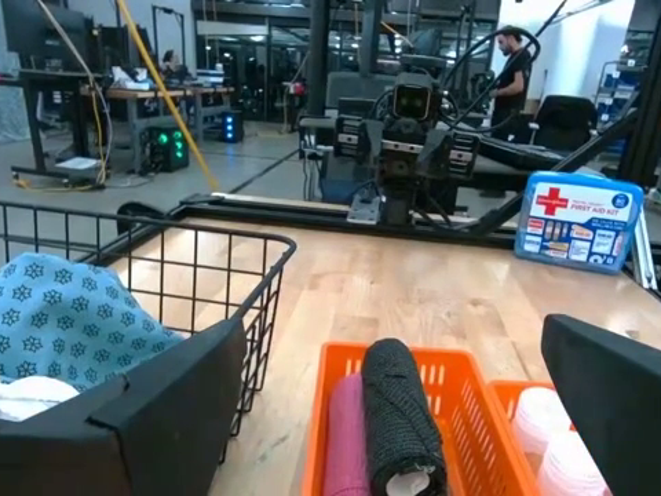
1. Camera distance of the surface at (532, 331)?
Around 46.8cm
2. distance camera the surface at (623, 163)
Around 65.7cm
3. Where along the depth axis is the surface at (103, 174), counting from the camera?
Around 418.0cm
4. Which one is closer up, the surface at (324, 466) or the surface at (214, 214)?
The surface at (324, 466)
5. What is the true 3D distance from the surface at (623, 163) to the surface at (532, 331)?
Around 37.1cm
